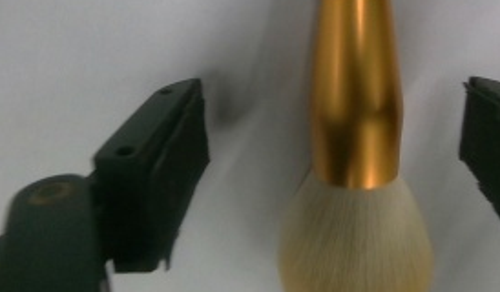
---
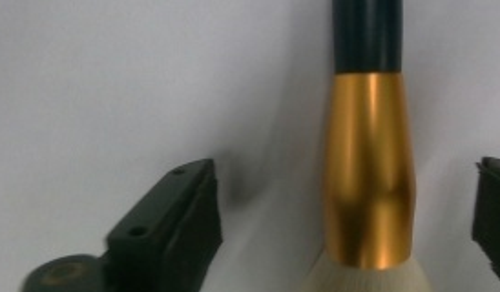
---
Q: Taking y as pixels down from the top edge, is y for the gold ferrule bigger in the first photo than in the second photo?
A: No
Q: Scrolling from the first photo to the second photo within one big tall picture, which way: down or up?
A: Up
